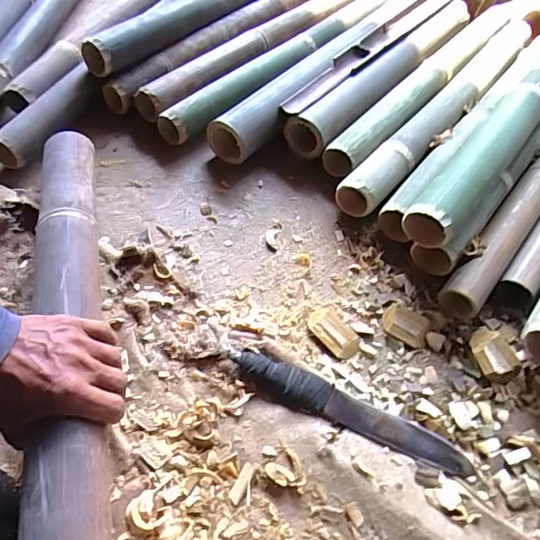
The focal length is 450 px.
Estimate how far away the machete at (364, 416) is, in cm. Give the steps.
Edge pixels: (231, 359), (472, 464)
Actual span ≈ 28.3 cm
Span in pixels = √((472 - 231)² + (464 - 359)²) = 263 px
Distance from the camera = focal length × actual span / span in pixels = 450 × 28.3 / 263 = 48.4 cm
